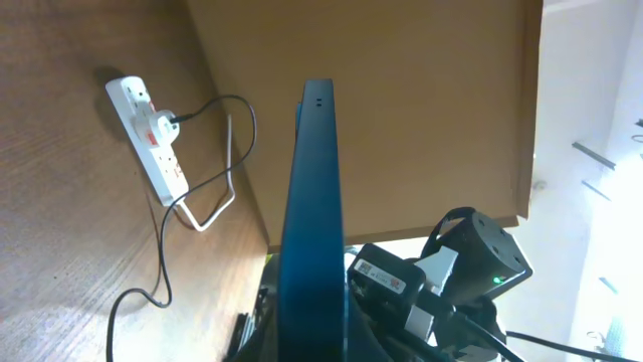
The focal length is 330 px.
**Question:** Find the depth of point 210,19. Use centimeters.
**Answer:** 78.4

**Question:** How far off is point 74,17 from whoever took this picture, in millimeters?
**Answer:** 422

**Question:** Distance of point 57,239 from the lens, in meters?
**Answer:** 0.343

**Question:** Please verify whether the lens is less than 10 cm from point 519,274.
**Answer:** Nope

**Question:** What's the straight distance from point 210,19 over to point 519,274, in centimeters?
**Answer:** 82.5

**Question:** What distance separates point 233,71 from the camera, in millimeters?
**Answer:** 838

